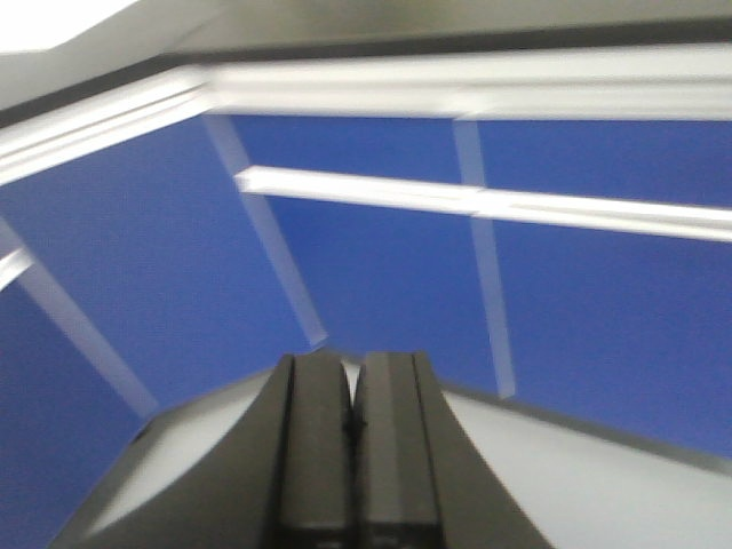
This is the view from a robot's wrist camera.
From where the picture was taken, point 169,158 is about eighty-five centimetres away.
From where the picture was taken, point 65,130 is about seventy-five centimetres away.
From where the picture was taken, point 168,168 is about eighty-six centimetres away.
From where the picture was taken, point 205,88 is about seventy-eight centimetres away.
From where the picture was taken, point 233,334 is about one hundred eight centimetres away.
From where the picture was taken, point 378,292 is about ninety-seven centimetres away.
